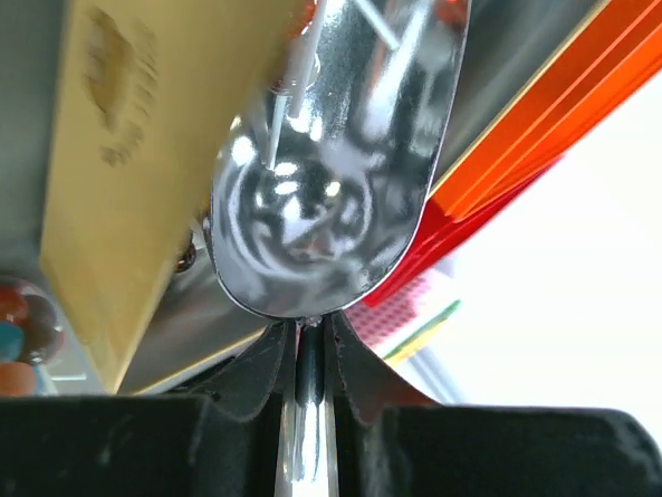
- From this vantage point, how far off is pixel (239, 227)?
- about 124 millimeters
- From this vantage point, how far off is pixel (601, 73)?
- about 185 millimeters
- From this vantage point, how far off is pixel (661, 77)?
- about 393 millimeters
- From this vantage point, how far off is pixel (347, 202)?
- about 134 millimeters
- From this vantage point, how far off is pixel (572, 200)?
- about 500 millimeters
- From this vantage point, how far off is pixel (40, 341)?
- about 140 millimeters
